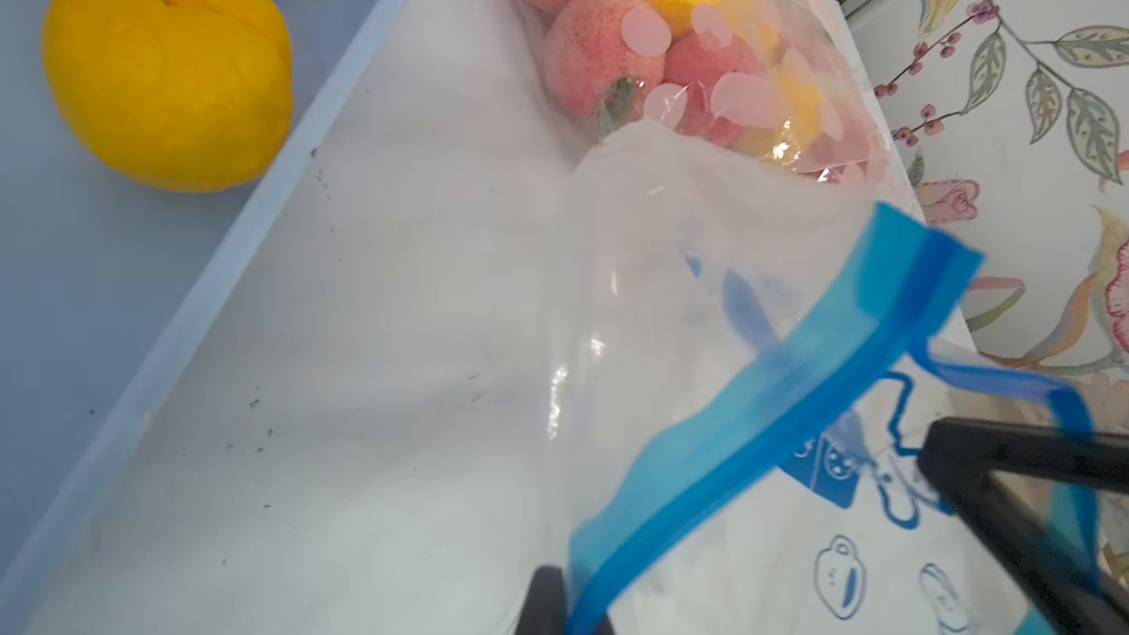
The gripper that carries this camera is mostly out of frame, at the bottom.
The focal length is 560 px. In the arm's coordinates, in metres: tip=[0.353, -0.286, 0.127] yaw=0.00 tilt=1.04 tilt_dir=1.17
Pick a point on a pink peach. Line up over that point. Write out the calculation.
Pink peach: pixel (589, 54)
Where the gripper would land: (367, 588)
Error right in the image ≈ 0.059 m
Error up in the image ≈ 0.212 m
Image right, in the arm's axes = (cos(yaw), sin(yaw)) = (cos(0.00), sin(0.00)) = (1.000, 0.000)
Image up, in the arm's axes = (-sin(yaw), cos(yaw)) = (0.000, 1.000)
Move = error right × image right + error up × image up = 0.059 × (1.000, 0.000) + 0.212 × (0.000, 1.000) = (0.059, 0.212) m
Goal = tip + move = (0.353, -0.286) + (0.059, 0.212) = (0.412, -0.074) m
Distance to move = √(0.059² + 0.212²) = 0.220 m
Lined up before the move (within 0.02 m)? 0.220 ≥ 0.02, so no
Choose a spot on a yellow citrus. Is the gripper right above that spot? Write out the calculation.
Yellow citrus: pixel (168, 51)
Where the gripper would land: (367, 588)
Error right in the image ≈ -0.087 m
Error up in the image ≈ 0.119 m
Image right, in the arm's axes = (cos(yaw), sin(yaw)) = (cos(0.00), sin(0.00)) = (1.000, 0.000)
Image up, in the arm's axes = (-sin(yaw), cos(yaw)) = (0.000, 1.000)
Move = error right × image right + error up × image up = -0.087 × (1.000, 0.000) + 0.119 × (0.000, 1.000) = (-0.087, 0.119) m
Goal = tip + move = (0.353, -0.286) + (-0.087, 0.119) = (0.266, -0.167) m
Distance to move = √((-0.087)² + 0.119²) = 0.147 m
Lined up (within 0.02 m)? 0.147 ≥ 0.02, so no
